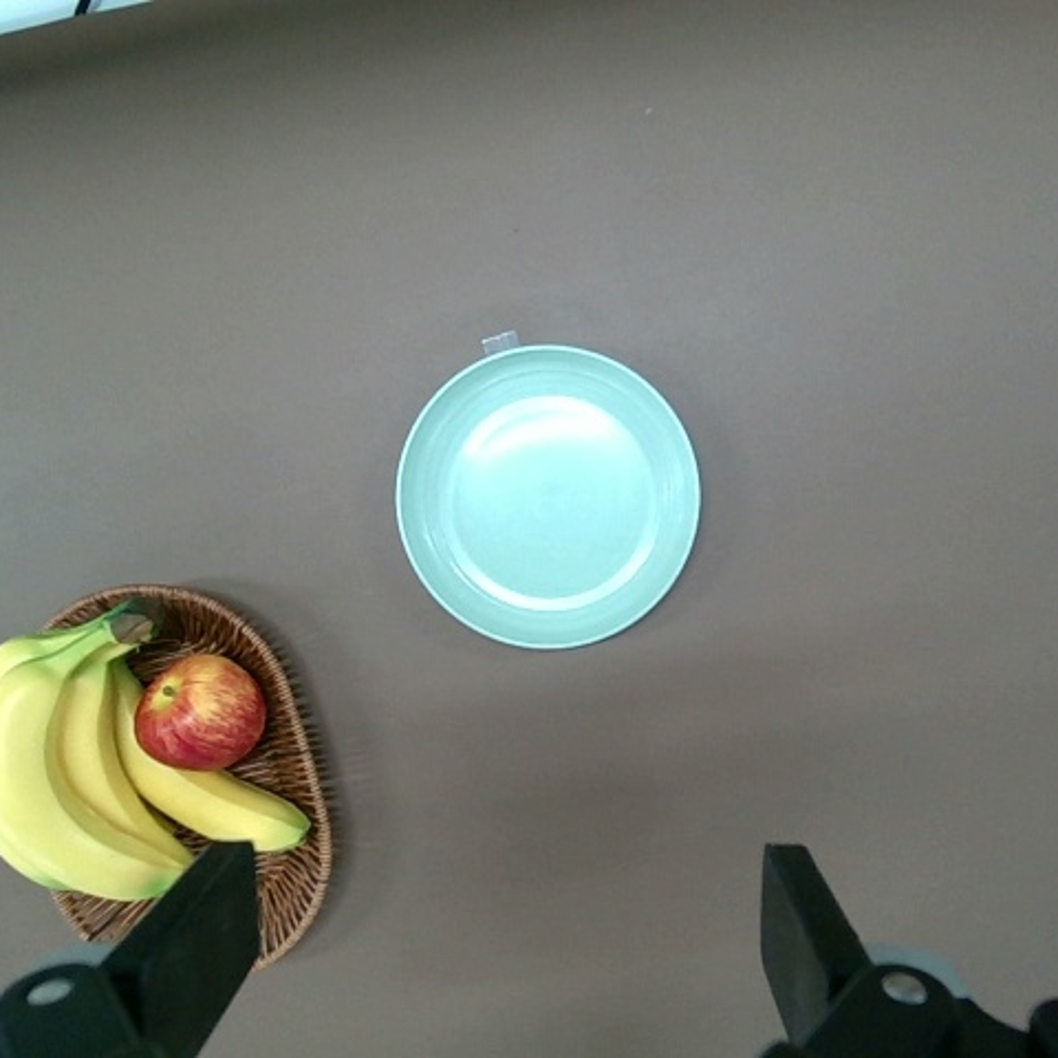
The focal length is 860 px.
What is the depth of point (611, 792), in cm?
59.0
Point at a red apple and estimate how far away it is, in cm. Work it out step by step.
Pixel: (199, 721)
Endpoints: (158, 759), (245, 672)
Apparent size = √((245 − 158)² + (759 − 672)²) = 123 px
Real size ≈ 7.4 cm
Depth = focal length × real size ÷ apparent size = 860 × 7.4 ÷ 123 = 51.7 cm
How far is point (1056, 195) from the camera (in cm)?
54.9
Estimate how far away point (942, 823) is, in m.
0.578
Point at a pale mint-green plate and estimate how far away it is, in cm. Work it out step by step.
Pixel: (547, 468)
Endpoints: (397, 497), (699, 497)
Apparent size = 699 − 397 = 302 px
Real size ≈ 19.8 cm
Depth = focal length × real size ÷ apparent size = 860 × 19.8 ÷ 302 = 56.4 cm
